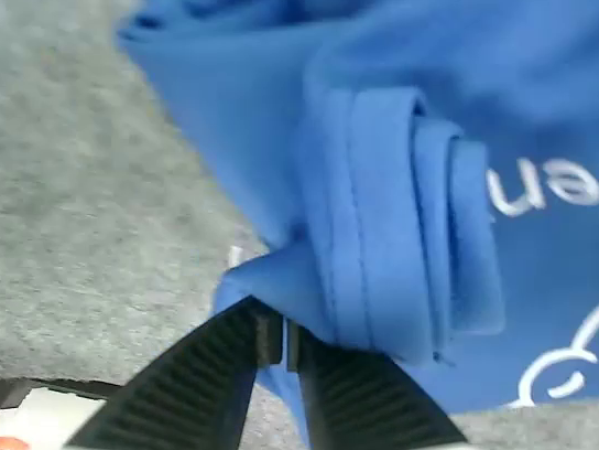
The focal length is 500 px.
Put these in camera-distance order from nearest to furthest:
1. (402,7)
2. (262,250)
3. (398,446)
1. (398,446)
2. (402,7)
3. (262,250)

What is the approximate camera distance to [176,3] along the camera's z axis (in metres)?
0.115

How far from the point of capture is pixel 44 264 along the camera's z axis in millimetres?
187

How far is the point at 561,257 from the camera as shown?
0.130 m

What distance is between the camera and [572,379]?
0.150 metres

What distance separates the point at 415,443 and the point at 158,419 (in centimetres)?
4.4

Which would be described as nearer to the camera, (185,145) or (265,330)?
(265,330)

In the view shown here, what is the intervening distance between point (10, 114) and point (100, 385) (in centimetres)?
13.8

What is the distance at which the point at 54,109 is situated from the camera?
0.487 ft

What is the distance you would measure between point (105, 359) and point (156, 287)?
0.186 feet

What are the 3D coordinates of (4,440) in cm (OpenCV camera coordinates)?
(-14.7, 10.7, 25.2)

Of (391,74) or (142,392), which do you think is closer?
(142,392)

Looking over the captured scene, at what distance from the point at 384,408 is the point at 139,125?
106 mm

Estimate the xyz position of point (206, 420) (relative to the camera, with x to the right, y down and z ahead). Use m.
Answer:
(-0.016, 0.035, 0.089)

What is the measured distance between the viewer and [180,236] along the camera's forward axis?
174mm

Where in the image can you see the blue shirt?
[415, 234]

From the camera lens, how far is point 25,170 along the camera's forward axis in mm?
161

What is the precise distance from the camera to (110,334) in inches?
8.32
